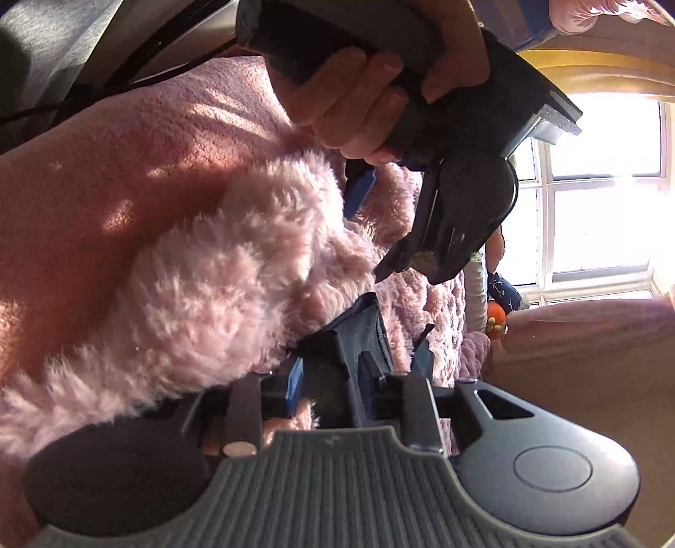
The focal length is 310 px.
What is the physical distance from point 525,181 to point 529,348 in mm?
1033

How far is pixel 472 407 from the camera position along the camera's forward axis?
0.069 meters

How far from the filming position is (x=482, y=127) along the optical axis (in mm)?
124

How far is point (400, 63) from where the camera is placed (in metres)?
0.093

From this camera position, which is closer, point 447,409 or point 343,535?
point 343,535

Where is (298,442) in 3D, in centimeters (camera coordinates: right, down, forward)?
(-0.7, 3.2, 5.8)

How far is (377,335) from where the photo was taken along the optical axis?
21.9 cm

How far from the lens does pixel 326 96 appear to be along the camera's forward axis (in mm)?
104

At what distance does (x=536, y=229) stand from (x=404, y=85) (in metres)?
2.191

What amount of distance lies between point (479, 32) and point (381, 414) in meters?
0.149

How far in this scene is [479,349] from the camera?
4.207 ft

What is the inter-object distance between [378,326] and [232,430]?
0.548 feet

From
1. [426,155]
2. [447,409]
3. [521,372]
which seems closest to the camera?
[447,409]

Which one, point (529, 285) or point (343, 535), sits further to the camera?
point (529, 285)

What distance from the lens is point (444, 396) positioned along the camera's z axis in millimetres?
81

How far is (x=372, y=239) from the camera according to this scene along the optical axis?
0.951 ft

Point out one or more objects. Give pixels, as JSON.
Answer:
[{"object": "dark navy fabric pants", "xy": [363, 337]}]

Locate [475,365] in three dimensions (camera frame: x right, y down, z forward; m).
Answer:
(0.593, 0.356, 1.220)
